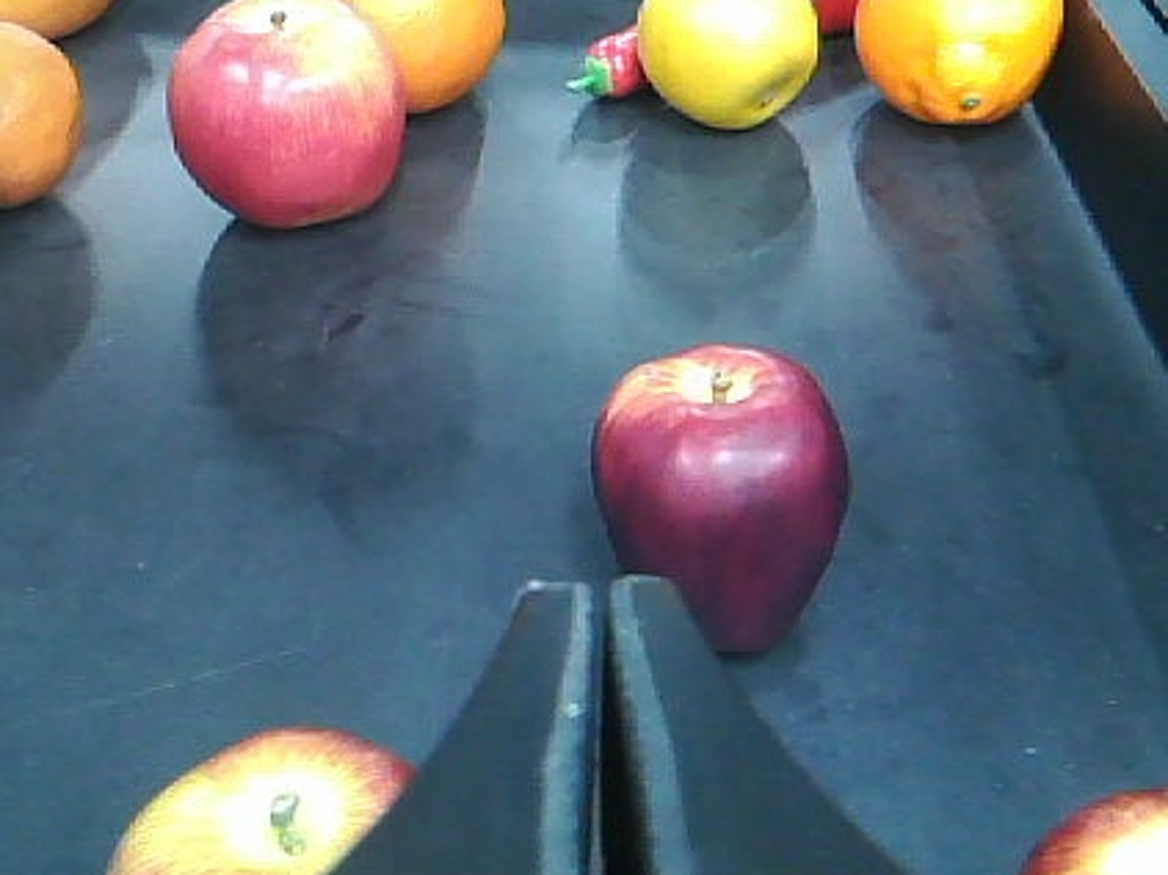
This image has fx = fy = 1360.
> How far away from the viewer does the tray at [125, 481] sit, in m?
approx. 0.463 m
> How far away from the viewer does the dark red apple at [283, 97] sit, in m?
approx. 0.536 m
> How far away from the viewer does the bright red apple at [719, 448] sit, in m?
approx. 0.364 m
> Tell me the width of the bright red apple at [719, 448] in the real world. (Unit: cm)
approx. 7.1 cm
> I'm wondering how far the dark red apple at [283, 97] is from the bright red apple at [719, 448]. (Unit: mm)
approx. 263 mm
